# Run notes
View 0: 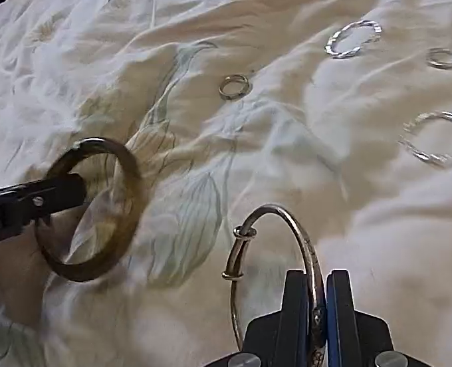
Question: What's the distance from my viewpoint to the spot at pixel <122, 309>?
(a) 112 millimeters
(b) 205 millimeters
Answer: (b) 205 millimeters

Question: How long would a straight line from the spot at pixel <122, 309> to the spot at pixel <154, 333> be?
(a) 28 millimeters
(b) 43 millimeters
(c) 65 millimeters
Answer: (a) 28 millimeters

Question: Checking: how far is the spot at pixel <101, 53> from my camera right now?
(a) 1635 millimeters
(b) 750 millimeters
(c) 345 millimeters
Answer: (c) 345 millimeters

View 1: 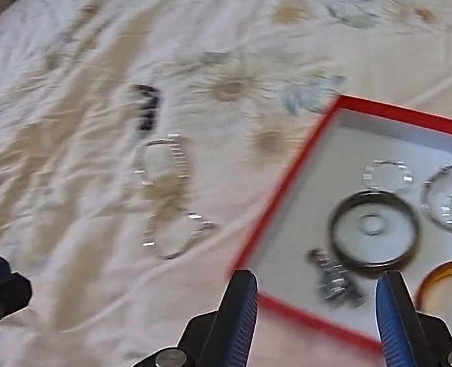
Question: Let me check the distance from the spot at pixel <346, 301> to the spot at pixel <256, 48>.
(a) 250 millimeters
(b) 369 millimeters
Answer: (b) 369 millimeters

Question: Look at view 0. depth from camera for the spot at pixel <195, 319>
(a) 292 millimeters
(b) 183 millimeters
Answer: (b) 183 millimeters

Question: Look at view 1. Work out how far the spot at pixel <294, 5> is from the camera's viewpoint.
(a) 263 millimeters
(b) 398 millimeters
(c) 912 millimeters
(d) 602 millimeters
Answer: (d) 602 millimeters

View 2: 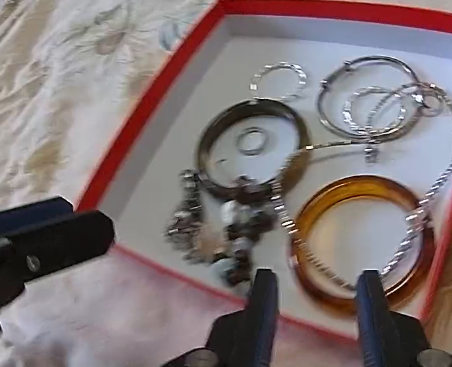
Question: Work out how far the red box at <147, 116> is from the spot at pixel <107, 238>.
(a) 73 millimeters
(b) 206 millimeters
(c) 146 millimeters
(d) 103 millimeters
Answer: (c) 146 millimeters

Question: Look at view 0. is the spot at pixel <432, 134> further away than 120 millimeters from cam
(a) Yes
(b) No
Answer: (a) Yes

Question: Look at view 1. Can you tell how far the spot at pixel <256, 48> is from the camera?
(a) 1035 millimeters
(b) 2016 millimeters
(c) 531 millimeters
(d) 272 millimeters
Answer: (c) 531 millimeters

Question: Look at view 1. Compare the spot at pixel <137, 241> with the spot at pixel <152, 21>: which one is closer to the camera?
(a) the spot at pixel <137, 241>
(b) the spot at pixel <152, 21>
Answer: (a) the spot at pixel <137, 241>

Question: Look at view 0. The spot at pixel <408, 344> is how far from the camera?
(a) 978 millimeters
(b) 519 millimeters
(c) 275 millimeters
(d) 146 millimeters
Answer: (d) 146 millimeters

